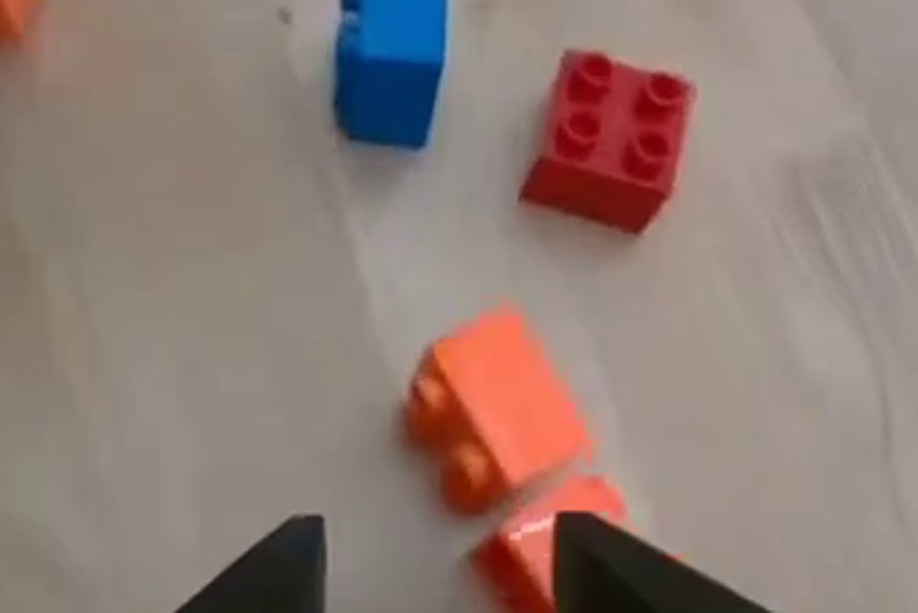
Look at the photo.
Q: An instruction says 'move ___ from the red block at 603,174 to reach the blue block at 392,28' in the camera's view. Which word would make it wrong, left or right?
A: right
Q: Would pushing the red block at 603,174 to the right, as seen from the camera, move it toward the blue block at 392,28?
A: no
